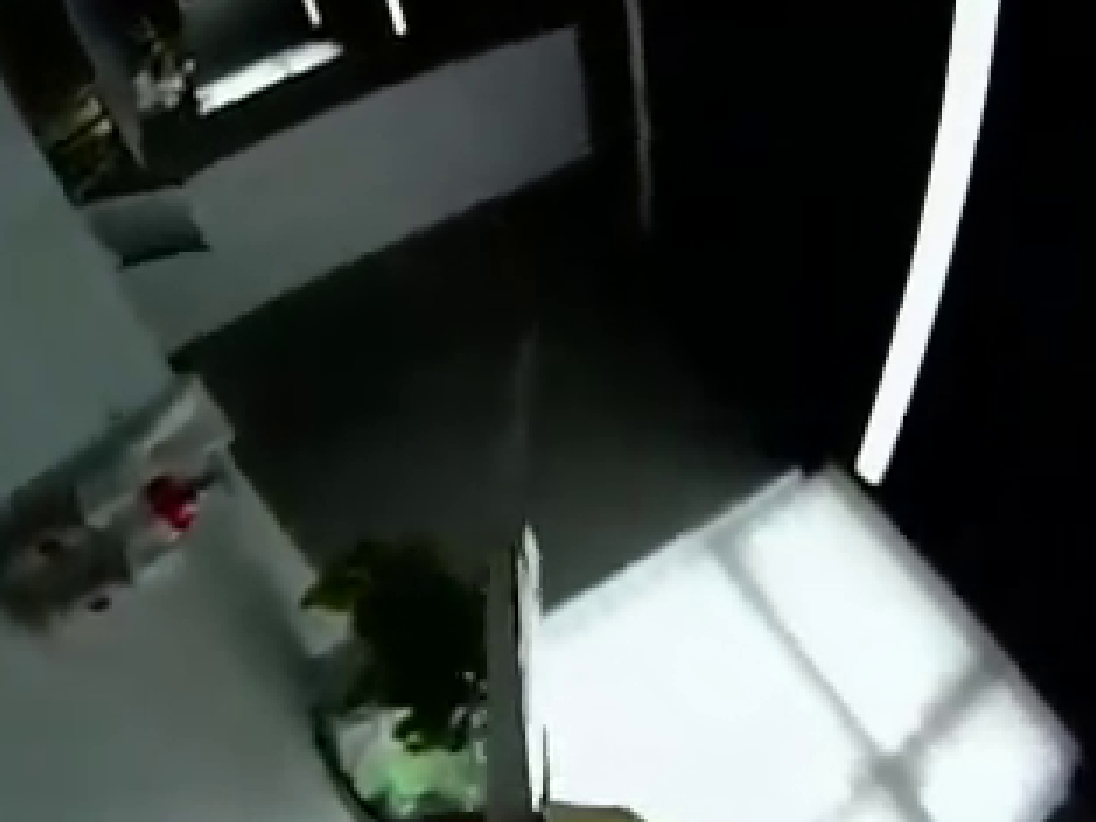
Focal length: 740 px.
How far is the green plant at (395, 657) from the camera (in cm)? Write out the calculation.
Real size ≈ 32.0 cm
Edges: (395, 540), (395, 736)
Apparent size = 736 − 540 = 196 px
Depth = focal length × real size ÷ apparent size = 740 × 32.0 ÷ 196 = 120.8 cm
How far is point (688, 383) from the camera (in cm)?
336.7
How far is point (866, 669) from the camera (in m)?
2.538
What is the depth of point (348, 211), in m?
2.949
